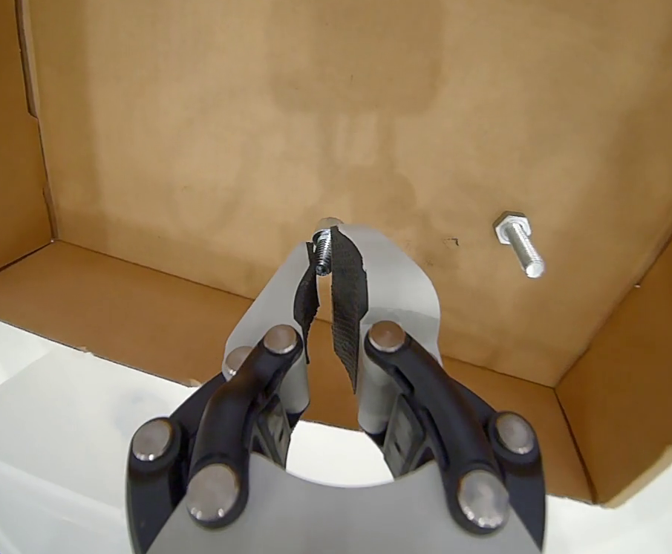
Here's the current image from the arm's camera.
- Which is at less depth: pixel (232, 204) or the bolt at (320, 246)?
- The bolt at (320, 246).
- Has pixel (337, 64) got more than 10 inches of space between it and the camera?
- No.
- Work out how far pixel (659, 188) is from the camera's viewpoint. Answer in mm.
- 131 millimeters.
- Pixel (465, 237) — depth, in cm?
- 16.2 centimeters.
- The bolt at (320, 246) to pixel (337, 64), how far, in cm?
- 7.5 centimeters.
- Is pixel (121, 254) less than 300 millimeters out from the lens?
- Yes.
